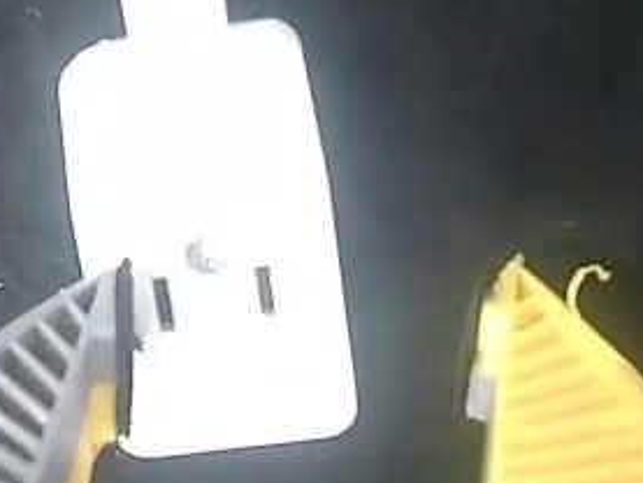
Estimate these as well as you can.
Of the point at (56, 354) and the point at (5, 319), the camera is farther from the point at (5, 319).
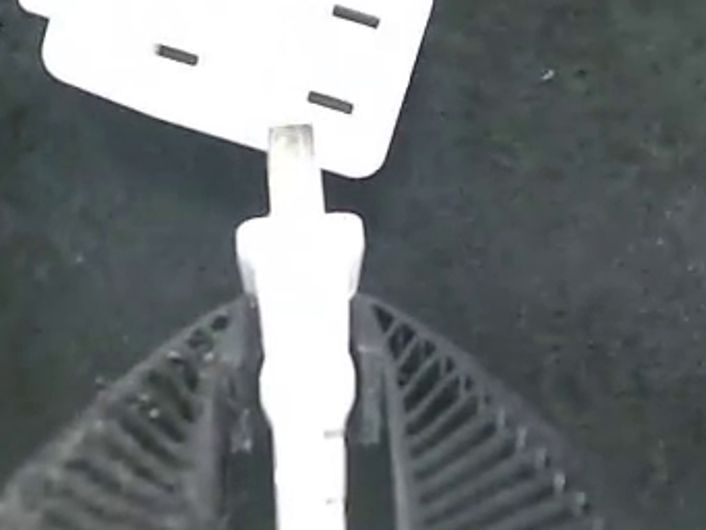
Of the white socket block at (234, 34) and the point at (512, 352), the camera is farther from the point at (512, 352).
